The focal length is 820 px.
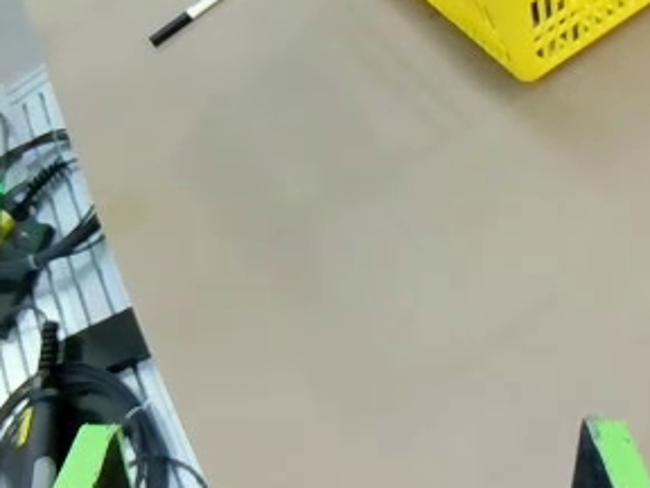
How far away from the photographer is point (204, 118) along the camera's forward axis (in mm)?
742

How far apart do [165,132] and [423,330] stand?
0.337 m

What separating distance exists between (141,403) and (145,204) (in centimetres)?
19.3

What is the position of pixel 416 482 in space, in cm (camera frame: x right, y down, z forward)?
(5.6, 14.9, 49.6)

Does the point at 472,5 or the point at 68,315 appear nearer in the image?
the point at 472,5

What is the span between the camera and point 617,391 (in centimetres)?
47.9

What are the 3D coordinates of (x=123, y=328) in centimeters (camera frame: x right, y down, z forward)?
(-20.7, 8.8, 82.2)

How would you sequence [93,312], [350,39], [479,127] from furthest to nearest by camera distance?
[93,312] > [350,39] > [479,127]

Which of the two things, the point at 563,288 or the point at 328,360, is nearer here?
the point at 563,288

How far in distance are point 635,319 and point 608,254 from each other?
5.2cm

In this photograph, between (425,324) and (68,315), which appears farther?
(68,315)

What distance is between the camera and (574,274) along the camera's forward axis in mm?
531

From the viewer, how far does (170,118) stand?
0.759 metres

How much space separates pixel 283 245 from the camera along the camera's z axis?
0.632 meters

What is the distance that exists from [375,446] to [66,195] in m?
0.609

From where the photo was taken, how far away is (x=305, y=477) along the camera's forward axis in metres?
0.524

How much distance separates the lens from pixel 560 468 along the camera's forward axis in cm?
46.7

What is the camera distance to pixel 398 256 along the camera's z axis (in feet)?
1.936

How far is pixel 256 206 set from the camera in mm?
662

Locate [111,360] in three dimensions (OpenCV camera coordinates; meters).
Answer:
(-0.215, 0.119, 0.804)

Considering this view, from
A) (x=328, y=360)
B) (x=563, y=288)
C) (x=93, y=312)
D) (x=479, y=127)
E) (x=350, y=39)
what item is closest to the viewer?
(x=563, y=288)

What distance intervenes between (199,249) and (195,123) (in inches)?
5.67

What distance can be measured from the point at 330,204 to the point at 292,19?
23.5 centimetres
